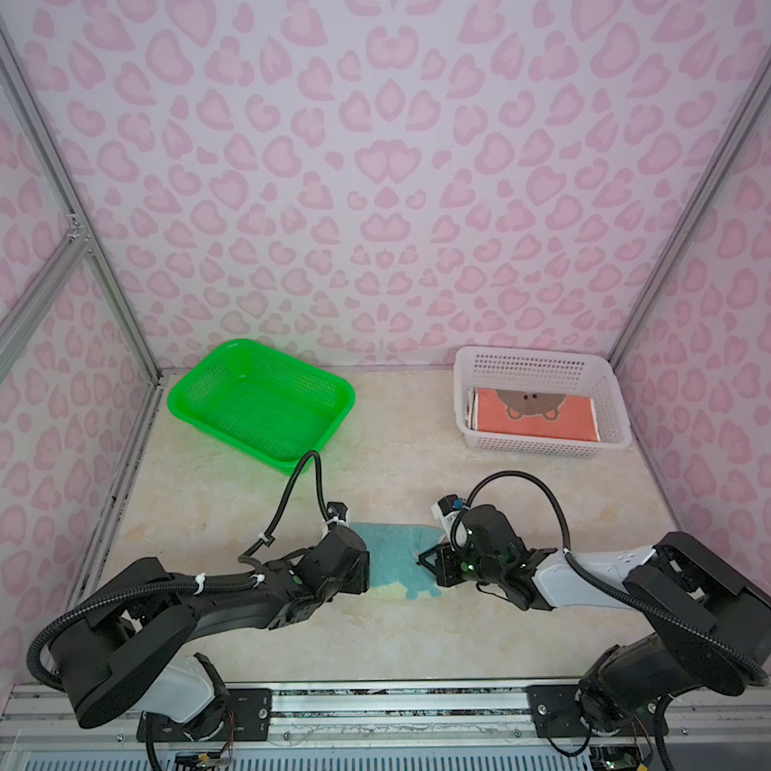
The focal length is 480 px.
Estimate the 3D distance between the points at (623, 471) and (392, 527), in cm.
52.2
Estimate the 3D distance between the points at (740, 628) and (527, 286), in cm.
79.9
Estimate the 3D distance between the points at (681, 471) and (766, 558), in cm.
24.2
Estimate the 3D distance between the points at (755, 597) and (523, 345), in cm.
82.7
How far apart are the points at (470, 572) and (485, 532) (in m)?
0.107
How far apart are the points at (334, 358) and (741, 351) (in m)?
0.844
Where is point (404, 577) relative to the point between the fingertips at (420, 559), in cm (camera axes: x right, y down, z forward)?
-3.4, 2.2, -3.3
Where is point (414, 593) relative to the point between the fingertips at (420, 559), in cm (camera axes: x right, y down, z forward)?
-1.8, 4.3, -5.3
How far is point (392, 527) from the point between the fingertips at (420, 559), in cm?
7.8
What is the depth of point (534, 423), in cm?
105.3
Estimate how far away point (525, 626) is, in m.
0.835
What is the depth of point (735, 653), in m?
0.420
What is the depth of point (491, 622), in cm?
84.1
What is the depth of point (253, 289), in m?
1.087
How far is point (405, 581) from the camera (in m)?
0.868
